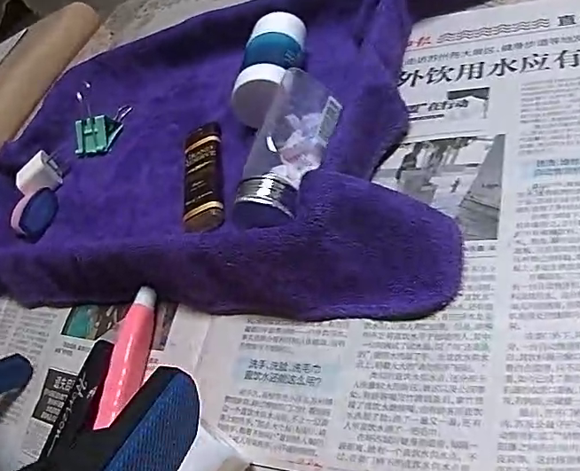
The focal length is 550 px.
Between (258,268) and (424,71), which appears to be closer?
(258,268)

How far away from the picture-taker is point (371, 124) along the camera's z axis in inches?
9.25

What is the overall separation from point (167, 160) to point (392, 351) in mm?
205

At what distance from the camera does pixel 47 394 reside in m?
0.274

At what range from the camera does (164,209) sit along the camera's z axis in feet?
1.010

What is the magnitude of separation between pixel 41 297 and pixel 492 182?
0.266 meters

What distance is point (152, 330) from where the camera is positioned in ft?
0.835

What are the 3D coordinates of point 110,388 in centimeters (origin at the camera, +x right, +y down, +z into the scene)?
(-8.4, 6.7, 23.2)

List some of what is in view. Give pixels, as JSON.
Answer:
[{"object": "purple towel", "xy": [173, 233]}]

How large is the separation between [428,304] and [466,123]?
0.099 meters

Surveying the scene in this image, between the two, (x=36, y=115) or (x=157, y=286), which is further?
(x=36, y=115)

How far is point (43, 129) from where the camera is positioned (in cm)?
44.1

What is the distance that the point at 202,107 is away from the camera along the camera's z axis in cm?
35.8

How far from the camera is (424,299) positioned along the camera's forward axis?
196 millimetres

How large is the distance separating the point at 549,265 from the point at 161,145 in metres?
0.259

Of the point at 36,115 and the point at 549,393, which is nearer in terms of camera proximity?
the point at 549,393

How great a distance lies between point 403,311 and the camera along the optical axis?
7.77 inches

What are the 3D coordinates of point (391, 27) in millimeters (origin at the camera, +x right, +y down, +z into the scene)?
(51, -112, 276)
